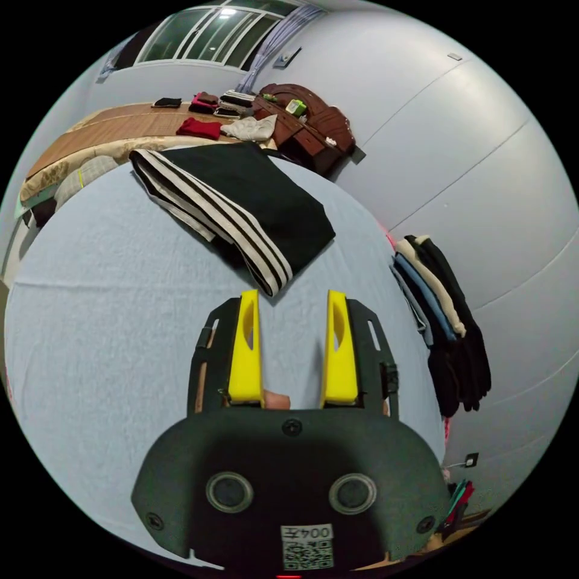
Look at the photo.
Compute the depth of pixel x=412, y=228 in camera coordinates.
75.4 cm
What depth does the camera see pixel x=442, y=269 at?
39.5 cm
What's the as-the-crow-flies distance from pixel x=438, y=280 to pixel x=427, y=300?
7.4 cm
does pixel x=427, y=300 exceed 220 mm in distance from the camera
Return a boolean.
true
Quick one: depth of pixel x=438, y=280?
39.7 cm
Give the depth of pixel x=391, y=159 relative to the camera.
70.3 cm
